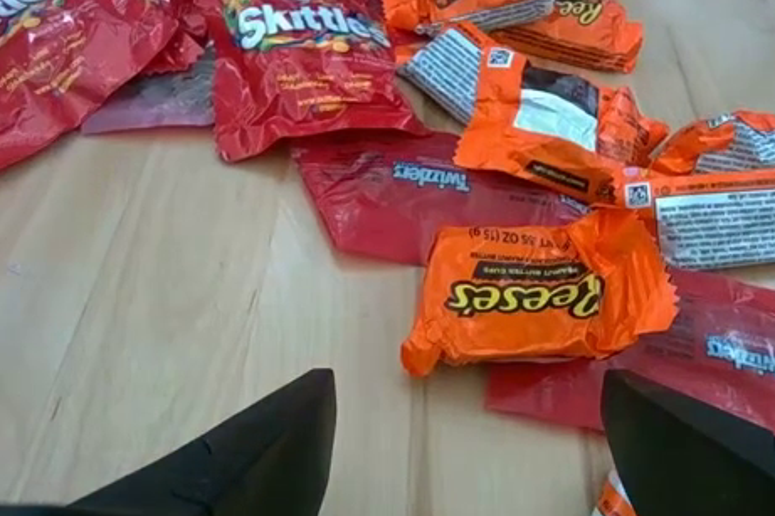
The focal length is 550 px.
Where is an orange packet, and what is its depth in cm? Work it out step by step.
Position in the image: (542, 293)
Opposite edges: (421, 301), (667, 276)
Size in the image = √((667 − 421)² + (301 − 276)²) = 247 px
Physical size ≈ 6.5 cm
Distance from the camera = focal length × physical size ÷ size in the image = 550 × 6.5 ÷ 247 = 14.5 cm
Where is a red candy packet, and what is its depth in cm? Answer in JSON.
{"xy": [750, 353], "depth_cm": 16.1}
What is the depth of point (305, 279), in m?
0.166
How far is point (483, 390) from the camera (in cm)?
15.4
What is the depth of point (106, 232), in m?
0.166
